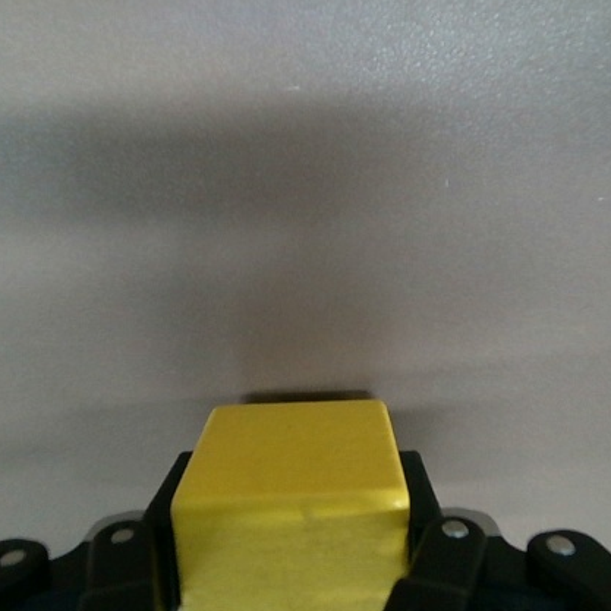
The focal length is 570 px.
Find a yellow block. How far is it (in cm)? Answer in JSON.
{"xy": [290, 507], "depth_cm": 11.8}
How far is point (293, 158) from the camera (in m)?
0.146
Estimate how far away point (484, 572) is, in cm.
10.7
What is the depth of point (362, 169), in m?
0.147
